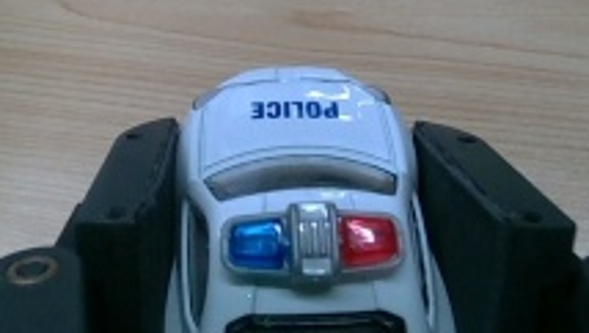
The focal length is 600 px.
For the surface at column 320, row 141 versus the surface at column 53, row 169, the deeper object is the surface at column 53, row 169.
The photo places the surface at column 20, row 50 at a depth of 0.211 m.
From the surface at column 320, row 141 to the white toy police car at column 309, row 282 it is 0.021 m.
